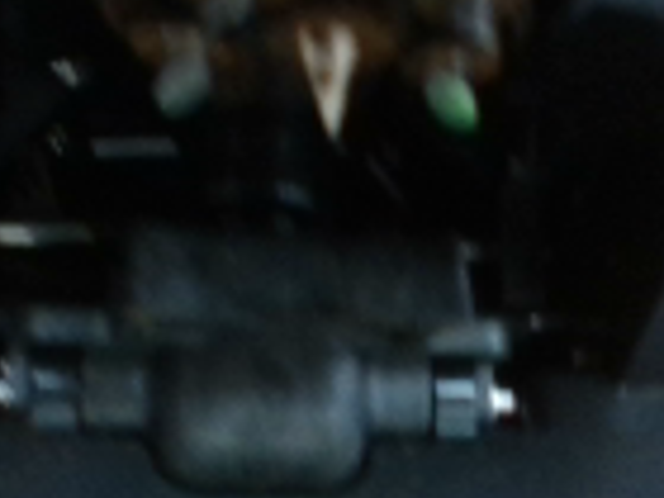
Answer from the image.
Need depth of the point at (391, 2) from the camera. About 4 in from the camera.
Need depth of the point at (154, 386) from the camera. About 6 in from the camera.
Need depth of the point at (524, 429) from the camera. About 6 in from the camera.
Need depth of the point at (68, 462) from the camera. About 6 in from the camera.
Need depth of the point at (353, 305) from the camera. About 5 in from the camera.
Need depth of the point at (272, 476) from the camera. About 6 in from the camera.
